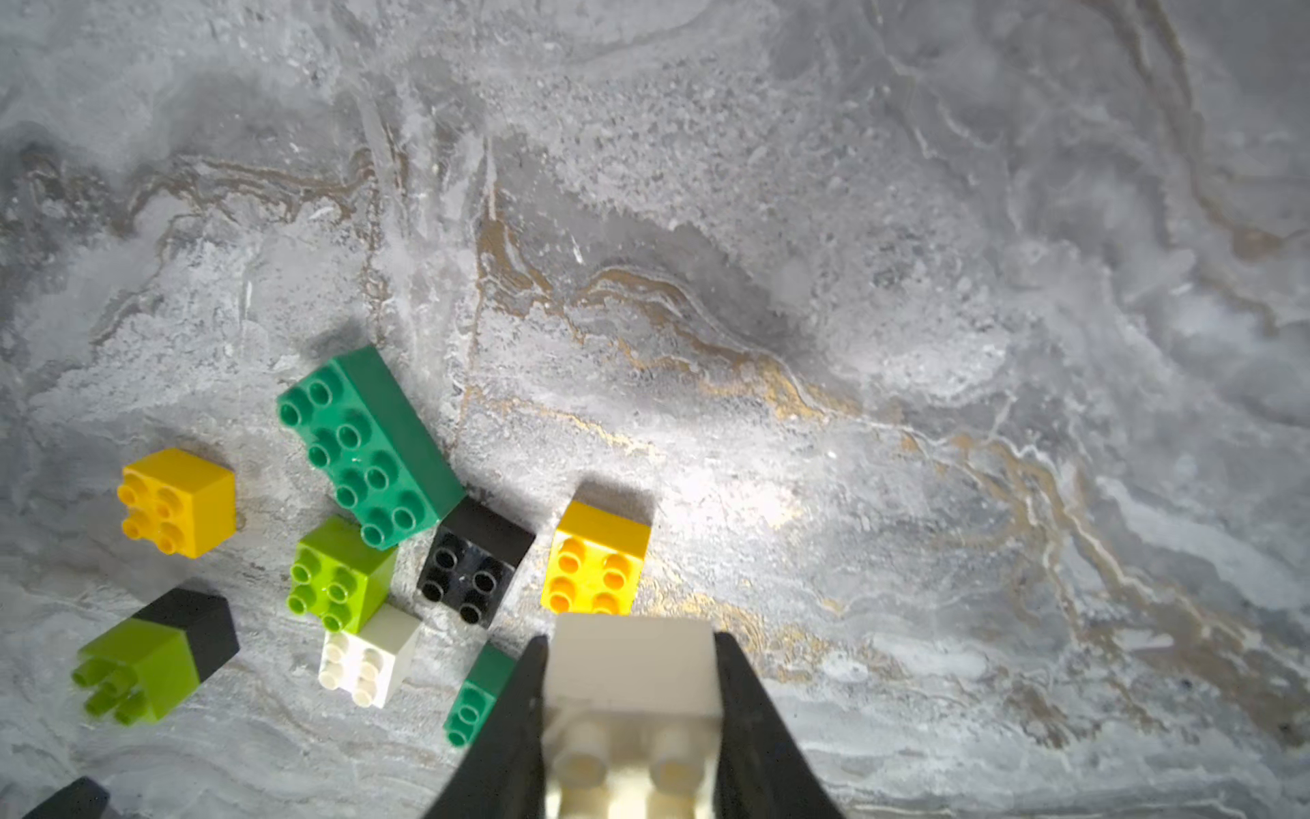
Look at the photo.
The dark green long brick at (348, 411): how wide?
0.04 m.

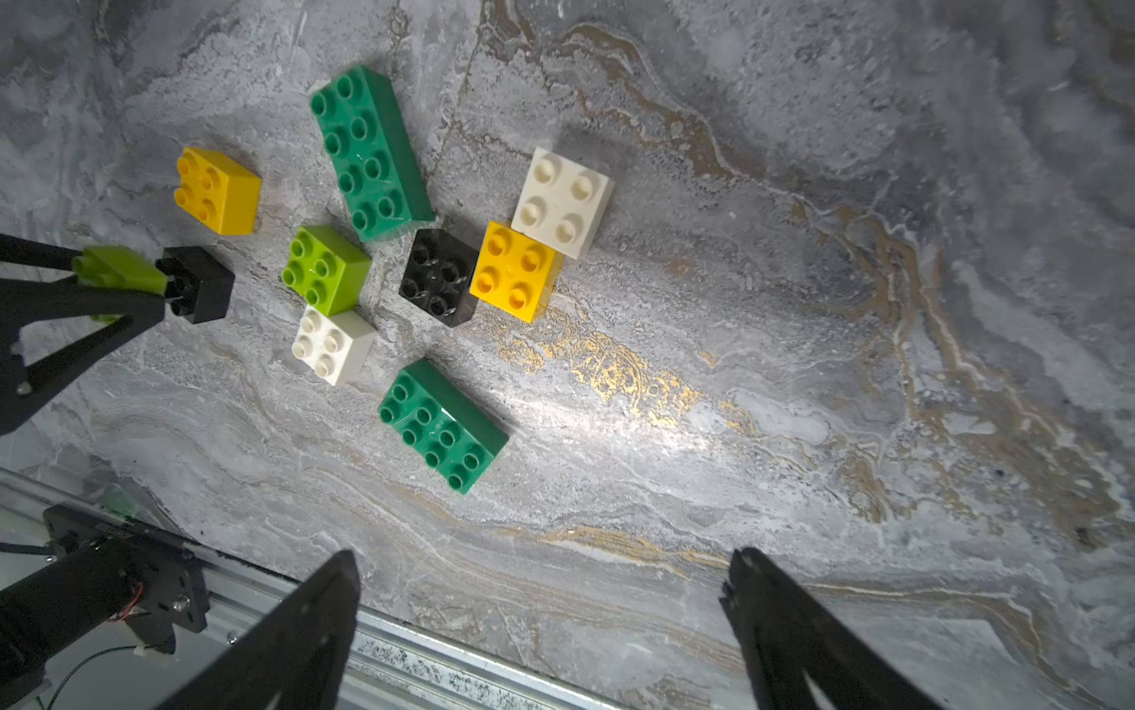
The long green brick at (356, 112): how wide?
0.04 m.

